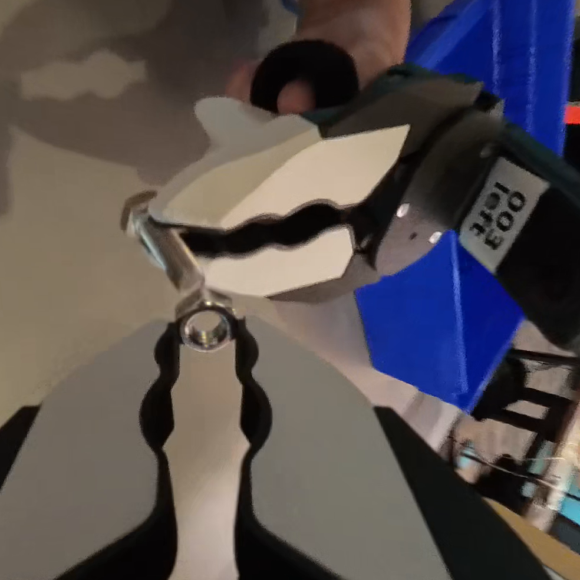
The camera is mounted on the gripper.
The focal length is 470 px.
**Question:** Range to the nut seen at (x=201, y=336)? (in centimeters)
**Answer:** roughly 13.4 cm

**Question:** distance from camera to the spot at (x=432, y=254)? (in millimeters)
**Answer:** roughly 374 mm

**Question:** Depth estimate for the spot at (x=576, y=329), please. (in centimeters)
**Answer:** roughly 18.7 cm

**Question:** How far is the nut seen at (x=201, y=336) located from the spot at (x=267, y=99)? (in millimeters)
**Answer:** roughly 104 mm

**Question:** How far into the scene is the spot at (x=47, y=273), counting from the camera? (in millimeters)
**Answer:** roughly 226 mm

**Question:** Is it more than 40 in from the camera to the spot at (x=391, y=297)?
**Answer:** nope

